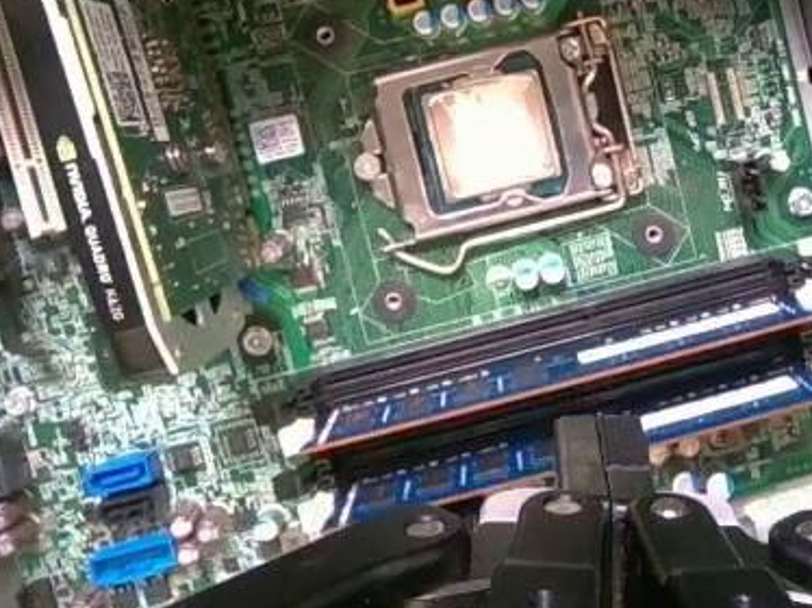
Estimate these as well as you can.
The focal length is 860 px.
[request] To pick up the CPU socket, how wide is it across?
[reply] In reality, the CPU socket is 51mm wide.
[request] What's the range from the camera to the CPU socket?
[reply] The camera depth at the CPU socket is 234mm.
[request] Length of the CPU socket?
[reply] The estimate for the length of the CPU socket is 74mm.
